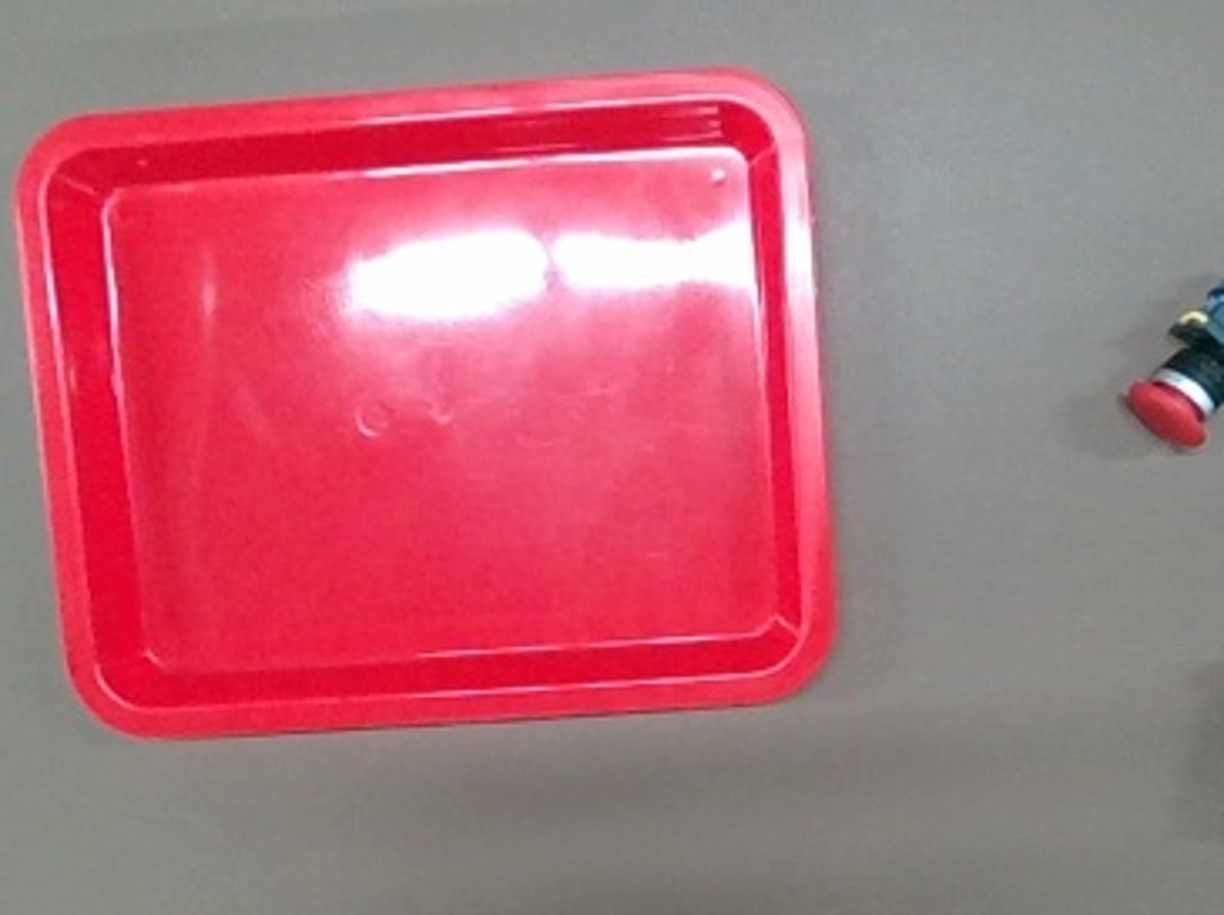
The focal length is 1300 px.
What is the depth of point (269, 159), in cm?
55.0
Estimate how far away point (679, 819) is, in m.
0.59
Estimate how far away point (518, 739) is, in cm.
58.6
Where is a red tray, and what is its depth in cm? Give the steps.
Position in the image: (430, 387)
Opposite edges: (42, 430), (815, 382)
Size in the image = √((815 - 42)² + (430 - 382)²) = 774 px
True size ≈ 32.8 cm
Depth = focal length × true size / size in the image = 1300 × 32.8 / 774 = 55.1 cm
